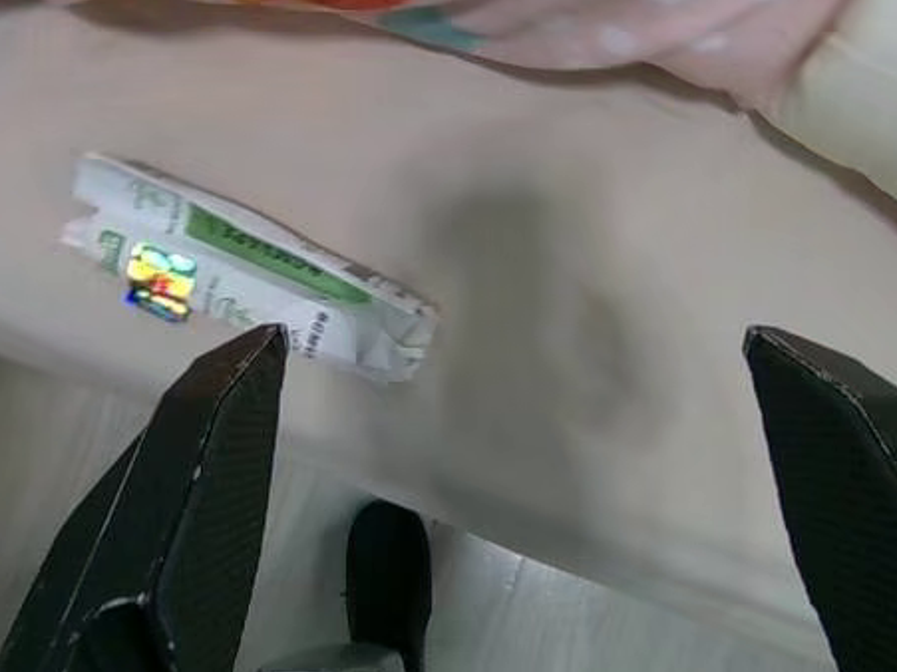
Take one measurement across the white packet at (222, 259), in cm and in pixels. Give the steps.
Physical size ≈ 13.1 cm
Edge pixels: (73, 194), (424, 349)
Apparent size = sqrt((424 - 73)^2 + (349 - 194)^2) = 384 px
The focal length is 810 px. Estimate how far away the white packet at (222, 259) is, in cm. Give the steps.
Distance = focal length * physical size / apparent size = 810 * 13.1 / 384 = 27.6 cm
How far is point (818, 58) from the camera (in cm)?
22.6
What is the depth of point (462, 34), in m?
0.25
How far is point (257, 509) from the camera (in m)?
0.10
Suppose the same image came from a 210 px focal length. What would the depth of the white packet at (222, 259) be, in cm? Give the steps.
Distance = focal length * physical size / apparent size = 210 * 13.1 / 384 = 7.2 cm
